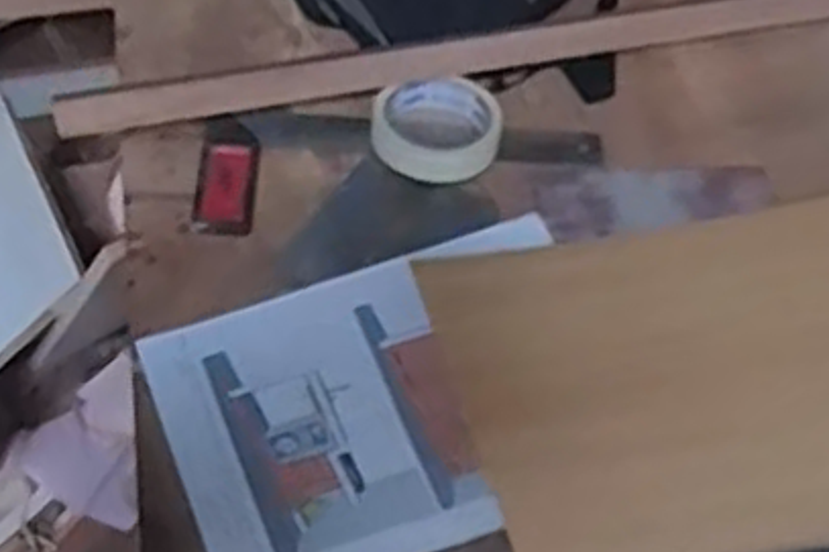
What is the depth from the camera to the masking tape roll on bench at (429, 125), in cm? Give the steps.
Edges: (370, 131), (503, 131)
True size across the view ≈ 10.1 cm
Apparent size = 503 − 370 = 133 px
Focal length ≈ 1180 px
Depth = focal length × true size / apparent size = 1180 × 10.1 / 133 = 89.6 cm
